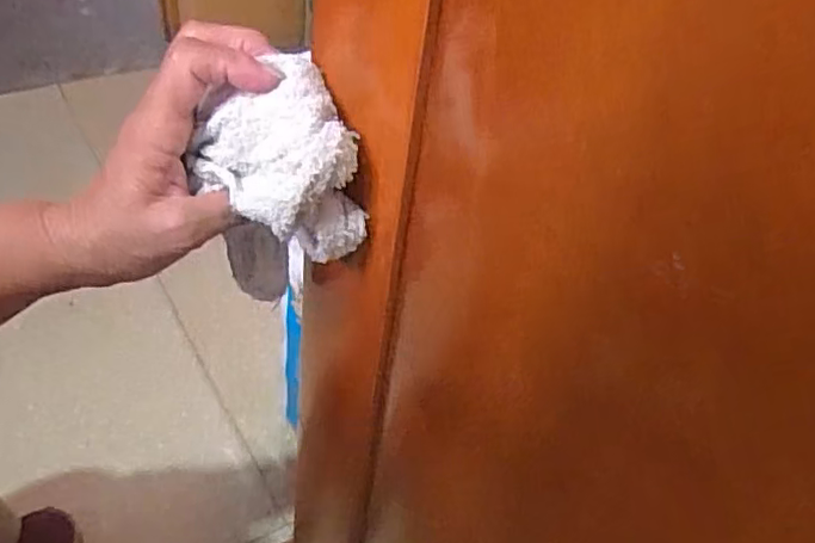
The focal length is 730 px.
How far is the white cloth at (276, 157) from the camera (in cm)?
32.7
